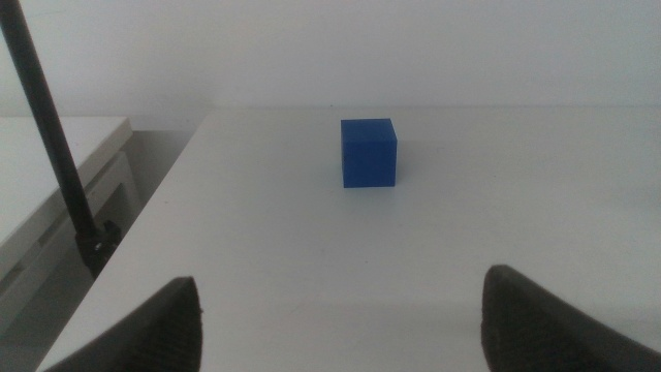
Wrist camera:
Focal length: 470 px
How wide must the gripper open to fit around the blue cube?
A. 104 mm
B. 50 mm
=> B
